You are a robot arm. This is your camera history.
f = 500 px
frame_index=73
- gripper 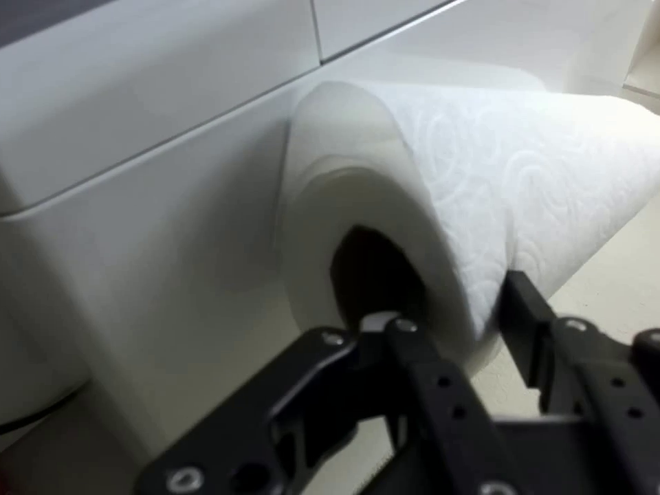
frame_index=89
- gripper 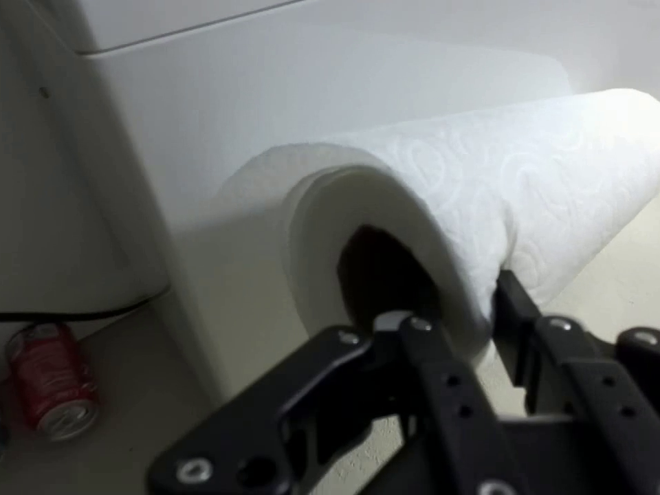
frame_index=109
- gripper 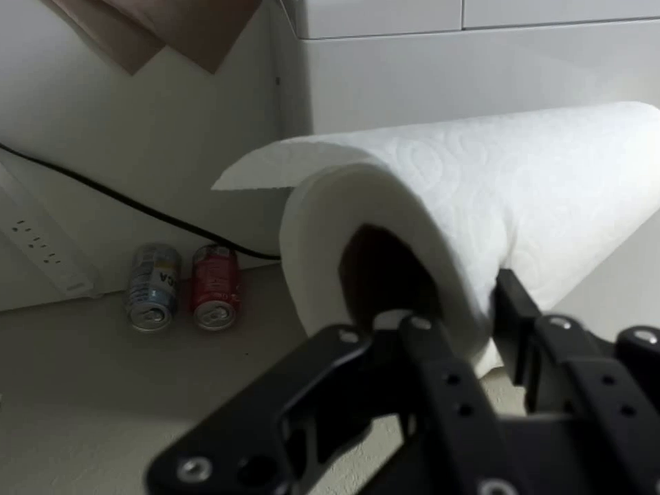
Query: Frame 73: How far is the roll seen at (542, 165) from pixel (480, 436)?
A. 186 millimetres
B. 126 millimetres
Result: B
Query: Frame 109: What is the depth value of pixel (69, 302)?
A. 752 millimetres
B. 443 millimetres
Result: A
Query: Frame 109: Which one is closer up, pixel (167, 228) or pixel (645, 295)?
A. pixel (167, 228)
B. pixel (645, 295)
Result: B
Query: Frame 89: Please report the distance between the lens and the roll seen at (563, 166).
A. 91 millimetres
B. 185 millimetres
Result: B
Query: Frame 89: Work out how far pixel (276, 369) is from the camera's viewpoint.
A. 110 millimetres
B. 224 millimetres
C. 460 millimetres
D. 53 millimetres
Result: A
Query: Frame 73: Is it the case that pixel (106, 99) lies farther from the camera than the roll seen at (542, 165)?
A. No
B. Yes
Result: A
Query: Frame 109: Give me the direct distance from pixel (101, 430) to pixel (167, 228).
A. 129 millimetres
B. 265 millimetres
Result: B
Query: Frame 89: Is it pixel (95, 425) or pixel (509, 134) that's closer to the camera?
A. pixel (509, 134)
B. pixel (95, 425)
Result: A
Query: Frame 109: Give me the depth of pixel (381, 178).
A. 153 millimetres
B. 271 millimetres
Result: A
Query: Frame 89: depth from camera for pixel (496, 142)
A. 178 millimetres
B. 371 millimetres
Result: A
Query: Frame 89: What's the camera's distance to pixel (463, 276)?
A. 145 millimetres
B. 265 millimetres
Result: A
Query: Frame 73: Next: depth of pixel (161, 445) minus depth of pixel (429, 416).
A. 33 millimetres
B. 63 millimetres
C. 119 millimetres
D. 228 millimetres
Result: C
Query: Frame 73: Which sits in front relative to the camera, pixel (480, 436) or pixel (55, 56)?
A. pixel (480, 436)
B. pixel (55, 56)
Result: A
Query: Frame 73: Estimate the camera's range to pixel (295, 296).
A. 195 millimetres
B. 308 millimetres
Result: A
